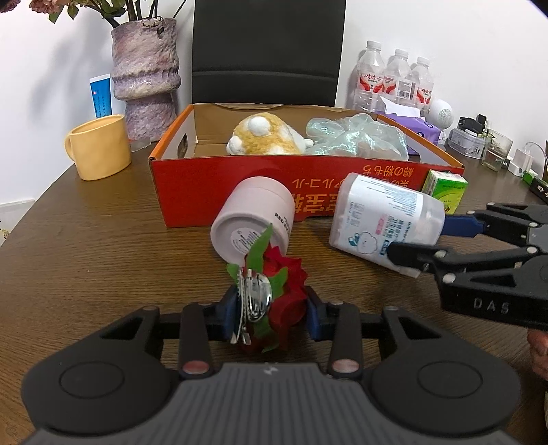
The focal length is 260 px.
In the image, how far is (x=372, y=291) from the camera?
0.184 meters

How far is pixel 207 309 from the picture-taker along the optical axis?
99 mm

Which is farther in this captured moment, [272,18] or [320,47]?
[320,47]

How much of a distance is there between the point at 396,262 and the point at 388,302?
0.102 ft

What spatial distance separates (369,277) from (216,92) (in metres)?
0.374

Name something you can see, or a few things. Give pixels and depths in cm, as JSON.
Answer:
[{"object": "pink jar", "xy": [253, 216], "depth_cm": 16.1}, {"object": "yellow plush", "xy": [264, 137], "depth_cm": 23.8}, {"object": "purple vase", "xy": [146, 68], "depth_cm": 33.1}, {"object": "red rose hair clip", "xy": [284, 288], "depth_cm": 12.6}, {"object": "red cardboard box", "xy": [212, 188], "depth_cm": 20.7}, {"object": "yellow mug", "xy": [99, 147], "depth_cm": 28.6}]

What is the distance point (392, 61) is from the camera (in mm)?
454

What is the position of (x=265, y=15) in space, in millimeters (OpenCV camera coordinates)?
(-10, -352, 309)

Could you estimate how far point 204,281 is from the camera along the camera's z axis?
18.3 cm

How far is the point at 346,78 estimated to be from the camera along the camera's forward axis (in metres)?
0.500

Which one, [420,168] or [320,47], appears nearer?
[420,168]

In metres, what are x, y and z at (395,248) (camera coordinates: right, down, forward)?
(0.090, 0.013, 0.172)

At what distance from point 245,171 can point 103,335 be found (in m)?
0.160

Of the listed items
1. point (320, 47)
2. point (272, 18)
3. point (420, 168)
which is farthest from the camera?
point (320, 47)

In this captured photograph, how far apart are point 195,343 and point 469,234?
0.206 metres

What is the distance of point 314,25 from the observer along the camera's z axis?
32.5cm

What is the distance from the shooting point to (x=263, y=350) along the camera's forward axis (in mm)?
127

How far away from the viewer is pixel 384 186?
0.591 feet
